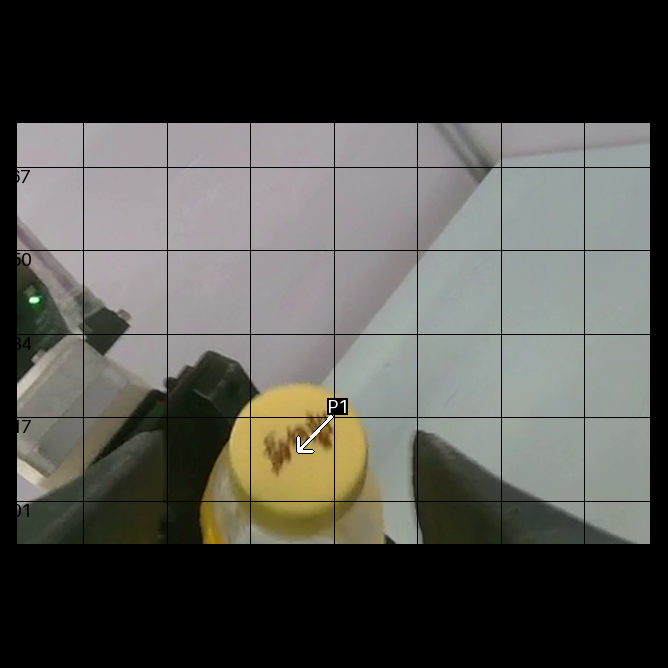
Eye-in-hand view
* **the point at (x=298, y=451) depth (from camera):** 13 centimeters
